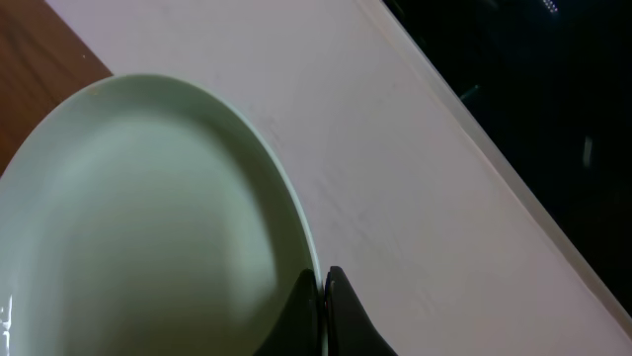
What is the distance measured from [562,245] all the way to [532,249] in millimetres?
60

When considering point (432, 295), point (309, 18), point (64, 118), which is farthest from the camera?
point (432, 295)

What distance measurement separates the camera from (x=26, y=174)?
0.460 ft

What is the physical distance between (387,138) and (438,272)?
230 mm

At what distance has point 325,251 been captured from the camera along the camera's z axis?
1.730ft

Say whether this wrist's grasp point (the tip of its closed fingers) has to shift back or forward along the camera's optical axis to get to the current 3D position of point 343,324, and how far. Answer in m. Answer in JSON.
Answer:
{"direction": "back", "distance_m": 0.033}

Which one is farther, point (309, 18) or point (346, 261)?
point (346, 261)

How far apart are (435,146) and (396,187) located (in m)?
0.08

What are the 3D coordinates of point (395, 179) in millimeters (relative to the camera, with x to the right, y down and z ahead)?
(122, 4, 473)

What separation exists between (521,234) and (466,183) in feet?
0.39

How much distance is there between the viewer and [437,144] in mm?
454

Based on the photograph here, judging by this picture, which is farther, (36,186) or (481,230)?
(481,230)

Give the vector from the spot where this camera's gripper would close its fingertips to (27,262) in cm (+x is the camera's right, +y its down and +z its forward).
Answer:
(-12.7, 0.3, 4.7)

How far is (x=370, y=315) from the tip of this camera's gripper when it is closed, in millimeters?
509

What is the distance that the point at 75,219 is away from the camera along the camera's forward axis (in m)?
0.14

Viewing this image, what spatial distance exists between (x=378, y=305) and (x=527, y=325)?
0.777 feet

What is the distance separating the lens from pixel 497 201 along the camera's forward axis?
0.47 meters

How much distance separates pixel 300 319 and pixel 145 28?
0.53 meters

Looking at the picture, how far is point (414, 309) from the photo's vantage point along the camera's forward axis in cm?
53.2

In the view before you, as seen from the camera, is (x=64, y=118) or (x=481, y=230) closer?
(x=64, y=118)

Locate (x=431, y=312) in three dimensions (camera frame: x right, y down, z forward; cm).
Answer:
(19.6, 22.6, 53.0)

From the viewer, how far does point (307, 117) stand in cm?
46.5

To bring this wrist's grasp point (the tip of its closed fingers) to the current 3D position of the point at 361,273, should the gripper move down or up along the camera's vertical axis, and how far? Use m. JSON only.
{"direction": "down", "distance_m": 0.125}

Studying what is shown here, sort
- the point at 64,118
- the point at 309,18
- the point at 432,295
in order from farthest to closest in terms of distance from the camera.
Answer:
1. the point at 432,295
2. the point at 309,18
3. the point at 64,118

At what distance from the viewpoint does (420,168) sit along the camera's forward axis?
0.46 metres

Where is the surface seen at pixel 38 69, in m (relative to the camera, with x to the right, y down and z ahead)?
(-0.353, -0.137, 0.408)

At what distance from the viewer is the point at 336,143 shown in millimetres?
470
